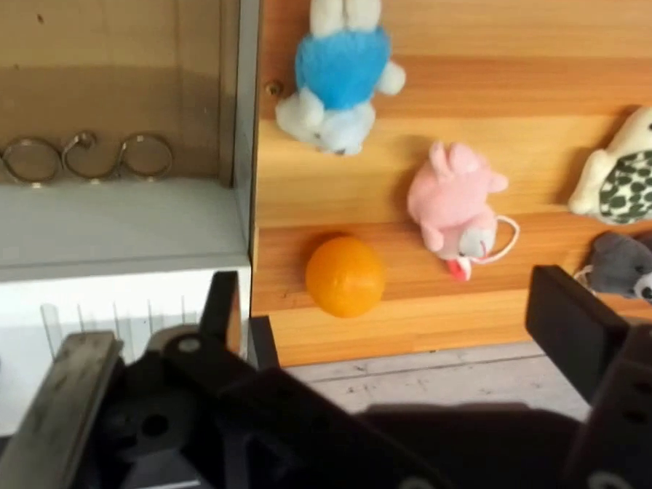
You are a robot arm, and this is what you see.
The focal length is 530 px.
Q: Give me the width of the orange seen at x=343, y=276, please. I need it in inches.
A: It measures about 1.7 inches.
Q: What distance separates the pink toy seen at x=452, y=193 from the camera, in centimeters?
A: 26.8 centimeters.
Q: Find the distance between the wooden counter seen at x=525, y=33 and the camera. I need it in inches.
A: Roughly 9.8 inches.
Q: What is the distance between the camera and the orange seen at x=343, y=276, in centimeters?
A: 27.5 centimeters.
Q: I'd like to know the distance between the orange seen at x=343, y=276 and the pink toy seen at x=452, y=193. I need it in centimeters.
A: They're about 6.9 centimeters apart.
